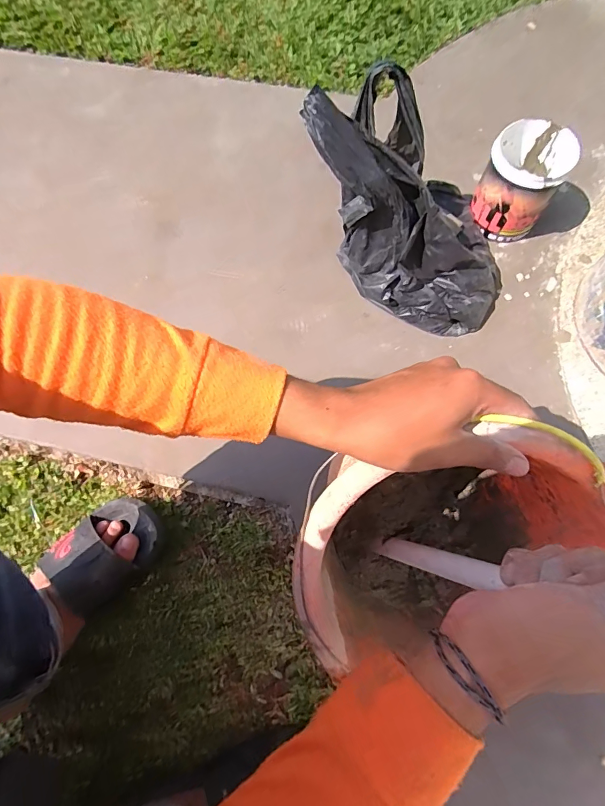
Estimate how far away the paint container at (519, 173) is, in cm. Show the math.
Endpoints: (565, 127), (486, 238)
Physical span ≈ 20.6 cm
Span in the image = √((565 − 486)² + (238 − 127)²) = 136 px
Focal length ≈ 410 px
Distance = focal length × physical span ÷ span in the image = 410 × 20.6 ÷ 136 = 62.1 cm
